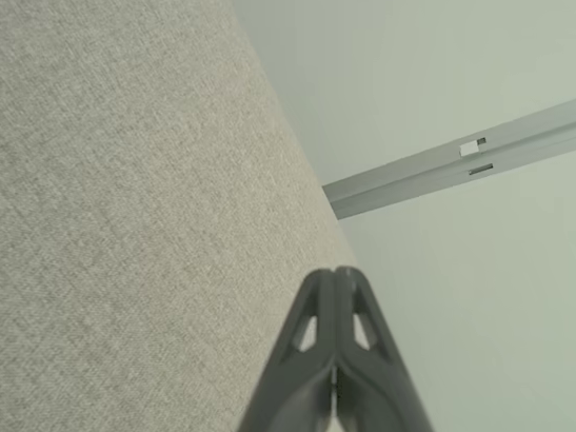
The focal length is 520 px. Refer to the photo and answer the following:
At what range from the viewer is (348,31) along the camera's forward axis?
2.211 ft

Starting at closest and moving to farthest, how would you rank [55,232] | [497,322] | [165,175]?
1. [55,232]
2. [165,175]
3. [497,322]

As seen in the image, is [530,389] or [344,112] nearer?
[344,112]

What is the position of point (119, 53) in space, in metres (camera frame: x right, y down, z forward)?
(-0.075, -0.073, 0.240)

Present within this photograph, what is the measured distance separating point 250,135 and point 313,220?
0.301 ft

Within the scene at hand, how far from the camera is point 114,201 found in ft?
0.68

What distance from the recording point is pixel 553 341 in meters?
0.83

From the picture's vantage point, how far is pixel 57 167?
18.8cm

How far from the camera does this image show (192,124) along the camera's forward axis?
276 millimetres

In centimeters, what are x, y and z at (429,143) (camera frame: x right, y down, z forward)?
(20.0, -10.2, 72.2)

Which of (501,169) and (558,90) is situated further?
(501,169)

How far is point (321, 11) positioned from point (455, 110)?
0.714ft

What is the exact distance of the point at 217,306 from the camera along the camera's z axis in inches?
9.64

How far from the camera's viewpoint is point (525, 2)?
60.7cm

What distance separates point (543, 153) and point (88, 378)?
0.67 metres

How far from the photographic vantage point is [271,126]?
15.02 inches

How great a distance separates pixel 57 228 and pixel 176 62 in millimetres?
133

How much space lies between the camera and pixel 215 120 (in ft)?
0.99

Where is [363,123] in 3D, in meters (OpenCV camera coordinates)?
(0.108, -0.130, 0.729)

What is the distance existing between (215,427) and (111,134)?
0.431 ft

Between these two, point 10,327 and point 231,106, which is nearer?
point 10,327

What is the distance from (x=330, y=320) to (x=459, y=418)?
3.357 ft

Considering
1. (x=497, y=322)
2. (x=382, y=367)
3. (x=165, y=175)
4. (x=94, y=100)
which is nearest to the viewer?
(x=382, y=367)
